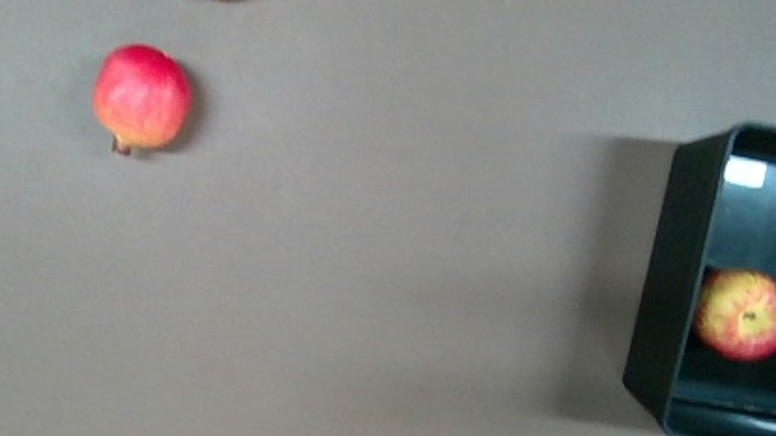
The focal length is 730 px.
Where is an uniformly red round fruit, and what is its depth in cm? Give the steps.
Position in the image: (139, 90)
Edge pixels: (128, 45), (154, 146)
Size in pixels = sqrt((154 - 128)^2 + (146 - 45)^2) = 104 px
Actual size: about 7.9 cm
Distance from the camera = focal length * actual size / size in pixels = 730 * 7.9 / 104 = 55.5 cm
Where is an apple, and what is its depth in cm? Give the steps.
Position in the image: (743, 313)
Edge pixels: (743, 270), (743, 360)
Size in pixels = 360 - 270 = 90 px
Actual size: about 7.3 cm
Distance from the camera = focal length * actual size / size in pixels = 730 * 7.3 / 90 = 59.2 cm
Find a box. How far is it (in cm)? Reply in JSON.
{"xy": [775, 201], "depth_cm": 62.3}
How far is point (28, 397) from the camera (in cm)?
66.4
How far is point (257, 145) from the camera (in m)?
0.624
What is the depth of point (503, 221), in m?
0.630
